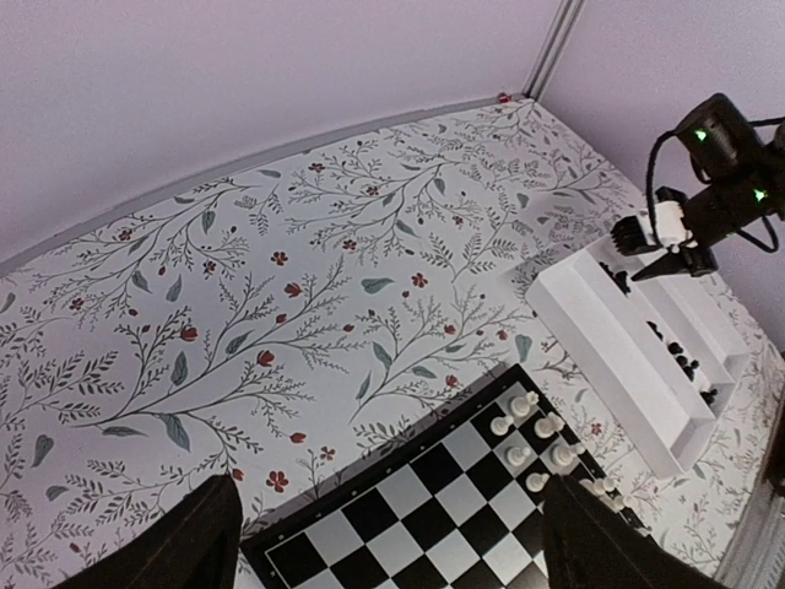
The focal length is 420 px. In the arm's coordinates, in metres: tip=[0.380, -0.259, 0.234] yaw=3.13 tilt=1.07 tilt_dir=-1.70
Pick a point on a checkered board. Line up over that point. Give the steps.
Checkered board: pixel (439, 515)
Going straight down, the gripper lands at: (328, 530)
Gap right in the picture ≈ 0.082 m
Gap up in the picture ≈ 0.013 m
Picture right, in the arm's axes = (cos(yaw), sin(yaw)) = (cos(3.13), sin(3.13)) = (-1.000, 0.012)
Picture up, in the arm's axes = (-sin(yaw), cos(yaw)) = (-0.012, -1.000)
Move = gap right × picture right + gap up × picture up = 0.082 × (-1.000, 0.012) + 0.013 × (-0.012, -1.000) = (-0.082, -0.012) m
Goal = tip + move = (0.380, -0.259) + (-0.082, -0.012) = (0.298, -0.271) m
Distance to move = √((-0.082)² + (-0.012)²) = 0.083 m
Lined up before moving (within 0.02 m)? 0.083 ≥ 0.02, so no
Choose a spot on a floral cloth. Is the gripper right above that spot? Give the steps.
Floral cloth: pixel (260, 328)
Going straight down, the gripper lands at: (328, 530)
Gap right in the picture ≈ -0.070 m
Gap up in the picture ≈ 0.168 m
Picture right, in the arm's axes = (cos(yaw), sin(yaw)) = (cos(3.13), sin(3.13)) = (-1.000, 0.012)
Picture up, in the arm's axes = (-sin(yaw), cos(yaw)) = (-0.012, -1.000)
Move = gap right × picture right + gap up × picture up = -0.070 × (-1.000, 0.012) + 0.168 × (-0.012, -1.000) = (0.068, -0.169) m
Goal = tip + move = (0.380, -0.259) + (0.068, -0.169) = (0.448, -0.428) m
Distance to move = √(0.068² + (-0.169)²) = 0.182 m
Lined up (within 0.02 m)? 0.182 ≥ 0.02, so no
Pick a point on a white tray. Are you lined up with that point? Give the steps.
White tray: pixel (597, 324)
Going straight down, the gripper lands at: (328, 530)
Gap right in the picture ≈ 0.289 m
Gap up in the picture ≈ 0.209 m
Picture right, in the arm's axes = (cos(yaw), sin(yaw)) = (cos(3.13), sin(3.13)) = (-1.000, 0.012)
Picture up, in the arm's axes = (-sin(yaw), cos(yaw)) = (-0.012, -1.000)
Move = gap right × picture right + gap up × picture up = 0.289 × (-1.000, 0.012) + 0.209 × (-0.012, -1.000) = (-0.292, -0.206) m
Goal = tip + move = (0.380, -0.259) + (-0.292, -0.206) = (0.088, -0.465) m
Distance to move = √((-0.292)² + (-0.206)²) = 0.357 m
Lined up (within 0.02 m)? 0.357 ≥ 0.02, so no
